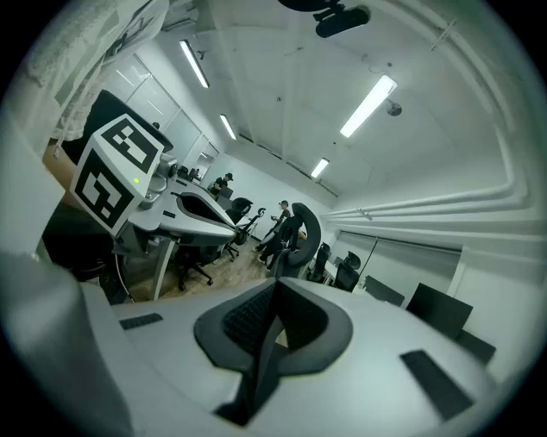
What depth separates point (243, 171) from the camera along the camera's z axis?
488.7 centimetres

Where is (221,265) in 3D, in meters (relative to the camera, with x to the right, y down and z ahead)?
(-0.863, 0.773, 2.013)

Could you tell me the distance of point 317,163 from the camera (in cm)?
397.7

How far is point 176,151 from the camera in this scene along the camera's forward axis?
9.833 ft

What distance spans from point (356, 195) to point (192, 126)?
5269mm

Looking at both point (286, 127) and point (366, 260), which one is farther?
point (286, 127)

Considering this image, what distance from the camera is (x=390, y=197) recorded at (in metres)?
2.062

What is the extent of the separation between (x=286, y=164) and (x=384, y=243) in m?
4.237

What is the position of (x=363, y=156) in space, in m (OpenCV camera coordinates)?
(1.984, -1.366, 2.368)

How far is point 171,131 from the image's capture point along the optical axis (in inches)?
97.24

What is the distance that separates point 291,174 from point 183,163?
3825 millimetres

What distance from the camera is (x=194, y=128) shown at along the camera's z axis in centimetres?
307.6

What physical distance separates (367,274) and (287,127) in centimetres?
388.5

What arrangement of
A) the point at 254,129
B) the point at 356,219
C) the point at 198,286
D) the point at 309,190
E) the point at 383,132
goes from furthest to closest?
1. the point at 309,190
2. the point at 254,129
3. the point at 356,219
4. the point at 383,132
5. the point at 198,286

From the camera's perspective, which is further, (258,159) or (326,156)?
(258,159)

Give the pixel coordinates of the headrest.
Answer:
(304,228)

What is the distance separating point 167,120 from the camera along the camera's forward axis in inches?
85.77

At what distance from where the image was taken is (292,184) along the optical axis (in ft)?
15.959
